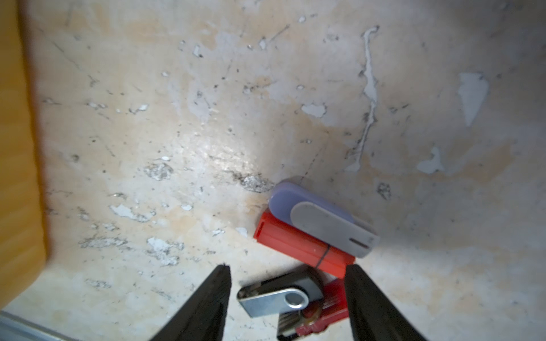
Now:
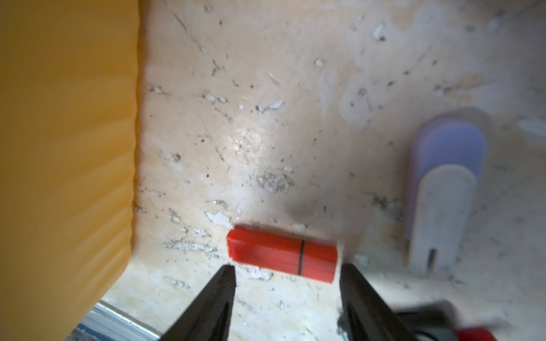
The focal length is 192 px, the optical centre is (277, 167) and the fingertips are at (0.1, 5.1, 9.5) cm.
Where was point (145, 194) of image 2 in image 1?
[54, 196]
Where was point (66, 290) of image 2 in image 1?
out of view
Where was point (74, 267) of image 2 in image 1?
out of view
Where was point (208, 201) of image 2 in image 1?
[109, 195]
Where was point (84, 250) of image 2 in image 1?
out of view
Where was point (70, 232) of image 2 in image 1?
out of view
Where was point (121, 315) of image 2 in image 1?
[49, 334]
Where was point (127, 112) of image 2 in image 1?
[16, 117]
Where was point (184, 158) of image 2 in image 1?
[81, 158]
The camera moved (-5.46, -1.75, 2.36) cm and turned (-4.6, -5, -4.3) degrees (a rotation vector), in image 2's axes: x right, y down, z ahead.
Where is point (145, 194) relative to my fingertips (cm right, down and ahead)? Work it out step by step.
In image 1: (54, 196)
Lens distortion: small
Corrected for the turn = (54, 196) rotated by (4.6, 5, 4.3) degrees = (90, 164)
Disparity in x = 90 - 145 = -55 px
Pixels from centre = 90 - 277 = -187 px
Depth = (focal length · move right - pixels from centre · move ahead) / disparity = (192 · (-5.46) - (-187) · 2.36) / (-55) = (-1048.32 - (-441.32)) / (-55) = -607 / (-55) = 11.0 cm
Right of the camera = (x - centre x) · depth / focal length = (145 - 277) · 11.0 / 192 = -7.6 cm
Down from the camera = (y - centre y) · depth / focal length = (194 - 167) · 11.0 / 192 = 1.5 cm
From the fingertips = (right, down, depth) - fingertips = (-7.6, 1.5, 11.0) - (0.1, 5.1, 9.5) = (-7.7, -3.6, 1.5) cm
Would closing now pinch that exact spot? no
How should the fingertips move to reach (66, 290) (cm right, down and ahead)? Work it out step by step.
In image 1: out of view, so can't triangulate
Depth ≈ 8.5 cm
Right of the camera ≈ -9.4 cm
Down from the camera ≈ 5.1 cm
From the fingertips = (right, down, depth) - fingertips = (-9.4, 5.1, 8.5) - (0.1, 5.1, 9.5) = (-9.5, 0.0, -1.0) cm
Would closing now pinch that exact spot? no
